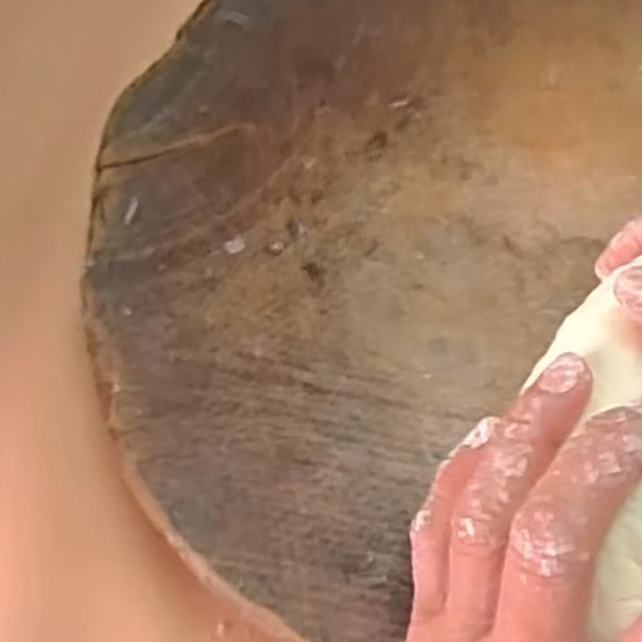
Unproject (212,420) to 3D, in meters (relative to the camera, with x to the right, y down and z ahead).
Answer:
(-0.034, 0.032, 0.320)

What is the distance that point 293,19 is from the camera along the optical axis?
15.47 inches

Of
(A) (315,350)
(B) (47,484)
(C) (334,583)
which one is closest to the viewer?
(C) (334,583)

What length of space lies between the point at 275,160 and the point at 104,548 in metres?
0.151

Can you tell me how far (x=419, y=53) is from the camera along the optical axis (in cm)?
37.3

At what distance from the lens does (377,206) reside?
34.4cm

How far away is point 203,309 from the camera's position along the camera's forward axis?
1.116 feet

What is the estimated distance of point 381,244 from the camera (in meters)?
0.337

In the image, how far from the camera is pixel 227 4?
402 millimetres

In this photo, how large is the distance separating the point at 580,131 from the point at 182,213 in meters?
0.150

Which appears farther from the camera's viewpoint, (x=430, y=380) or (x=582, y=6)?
(x=582, y=6)

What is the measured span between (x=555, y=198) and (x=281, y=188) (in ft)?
0.330

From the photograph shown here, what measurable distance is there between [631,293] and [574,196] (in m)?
0.119

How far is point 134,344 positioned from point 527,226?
141 mm

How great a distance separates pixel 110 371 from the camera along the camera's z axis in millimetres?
337

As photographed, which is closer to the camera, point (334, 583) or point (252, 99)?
point (334, 583)

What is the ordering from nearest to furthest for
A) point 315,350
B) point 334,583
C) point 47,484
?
point 334,583
point 315,350
point 47,484

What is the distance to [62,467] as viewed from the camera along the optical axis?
1.195 ft

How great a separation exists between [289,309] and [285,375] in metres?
0.024

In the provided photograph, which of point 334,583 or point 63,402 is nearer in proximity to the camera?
point 334,583

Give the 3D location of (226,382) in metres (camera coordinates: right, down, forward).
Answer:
(-0.030, 0.020, 0.325)

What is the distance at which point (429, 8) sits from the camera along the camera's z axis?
0.383 meters

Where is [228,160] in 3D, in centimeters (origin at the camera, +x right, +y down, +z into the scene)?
(-3.3, -6.0, 36.8)
